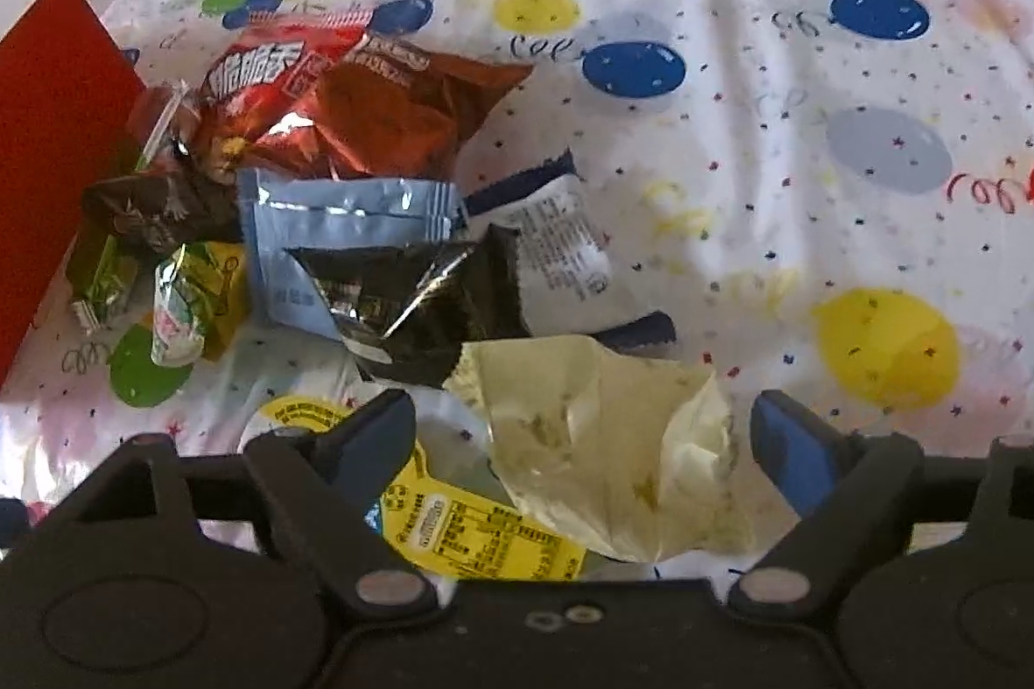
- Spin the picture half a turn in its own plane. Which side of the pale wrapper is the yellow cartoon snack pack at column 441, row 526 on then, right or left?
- right
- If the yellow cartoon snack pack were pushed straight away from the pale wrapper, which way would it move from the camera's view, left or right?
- left
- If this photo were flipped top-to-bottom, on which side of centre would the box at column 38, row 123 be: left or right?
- left
